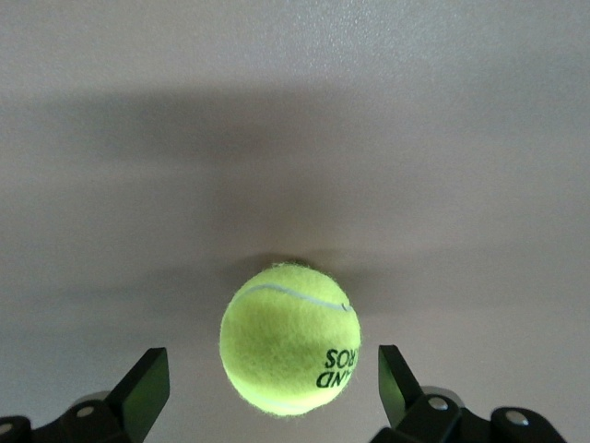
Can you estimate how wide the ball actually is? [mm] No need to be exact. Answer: 65mm.
